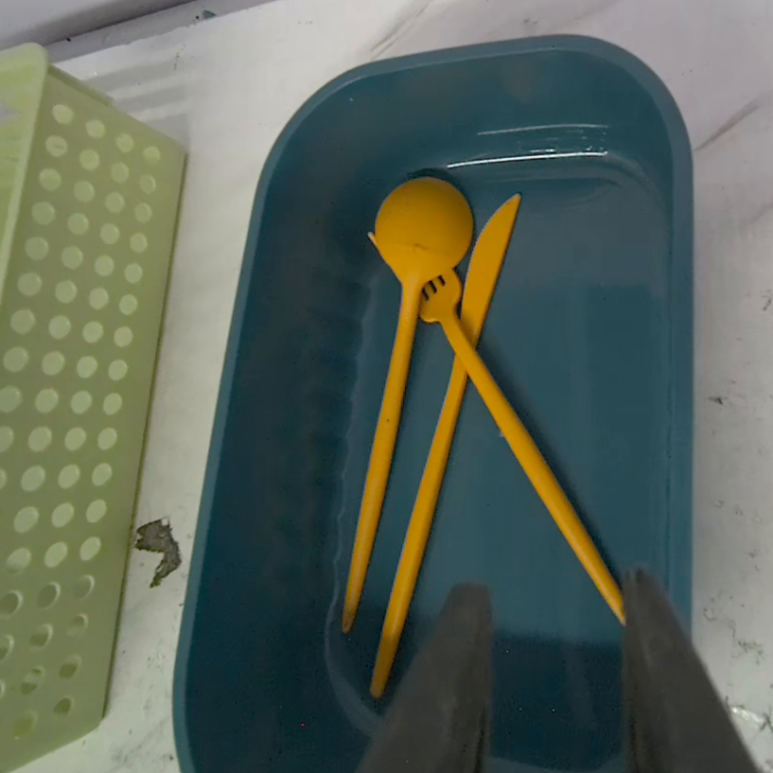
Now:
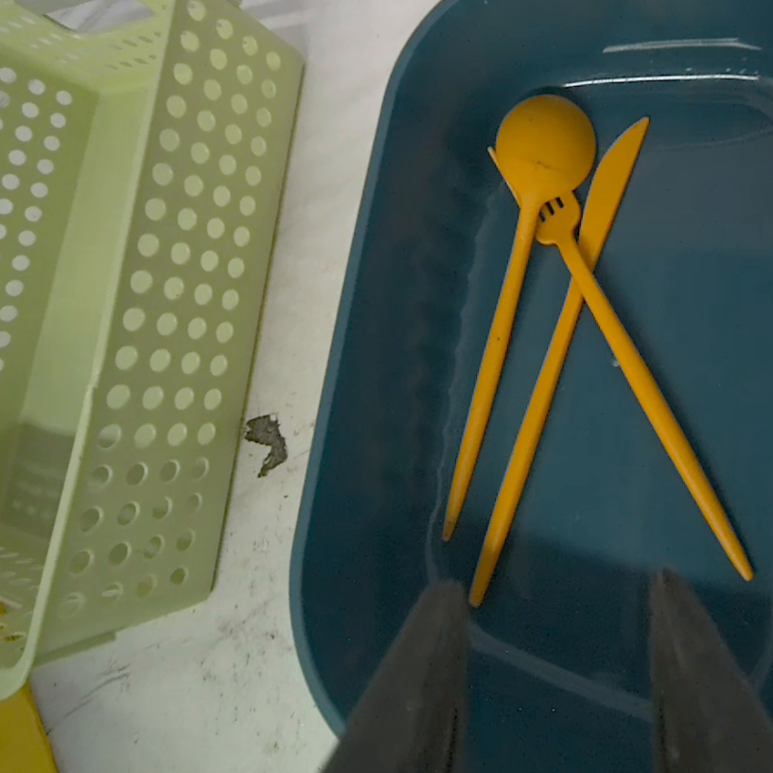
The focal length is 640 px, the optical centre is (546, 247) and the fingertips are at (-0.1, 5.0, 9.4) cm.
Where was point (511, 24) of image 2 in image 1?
[379, 117]
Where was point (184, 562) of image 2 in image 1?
[69, 691]
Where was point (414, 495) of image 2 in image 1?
[311, 589]
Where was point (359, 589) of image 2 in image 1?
[252, 696]
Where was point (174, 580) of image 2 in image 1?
[59, 712]
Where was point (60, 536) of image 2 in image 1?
out of view
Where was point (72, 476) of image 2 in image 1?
out of view
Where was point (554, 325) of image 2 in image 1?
[442, 400]
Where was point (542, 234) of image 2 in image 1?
[426, 312]
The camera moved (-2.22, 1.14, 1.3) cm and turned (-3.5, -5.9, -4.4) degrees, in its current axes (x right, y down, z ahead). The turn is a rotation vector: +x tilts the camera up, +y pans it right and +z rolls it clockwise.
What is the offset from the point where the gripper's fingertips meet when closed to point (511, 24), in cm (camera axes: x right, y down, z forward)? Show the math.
Same point in image 1: (379, 117)
Lens distortion: small
Corrected for the turn = (379, 117) rotated by (3.5, 5.9, 4.4) degrees = (458, 69)
Shift in x = 458 − 511 = -53 px
Pixels from centre = 458 − 546 = -88 px
Depth = (focal length × move right − pixels from centre × move ahead) / shift = (640 × (-2.22) − (-88) × 1.3) / (-53) = (-1420.8 − (-114.4)) / (-53) = -1306.4 / (-53) = 24.6 cm
Right of the camera ≈ -1.4 cm
Down from the camera ≈ -8.1 cm
Offset = (right, down, depth) − fingertips = (-1.4, -8.1, 24.6) − (-0.1, 5.0, 9.4) = (-1.3, -13.1, 15.2) cm
Would closing now pinch that exact spot? no
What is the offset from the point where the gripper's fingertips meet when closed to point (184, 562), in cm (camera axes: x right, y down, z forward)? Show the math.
Same point in image 1: (69, 691)
Lens distortion: small
Corrected for the turn = (69, 691) rotated by (3.5, 5.9, 4.4) degrees = (152, 577)
Shift in x = 152 − 184 = -32 px
Pixels from centre = 152 − 546 = -394 px
Depth = (focal length × move right − pixels from centre × move ahead) / shift = (640 × (-2.22) − (-394) × 1.3) / (-32) = (-1420.8 − (-512.2)) / (-32) = -908.6 / (-32) = 28.4 cm
Right of the camera ≈ -16.1 cm
Down from the camera ≈ 13.2 cm
Offset = (right, down, depth) − fingertips = (-16.1, 13.2, 28.4) − (-0.1, 5.0, 9.4) = (-16.0, 8.2, 19.0) cm
Would closing now pinch that exact spot? no
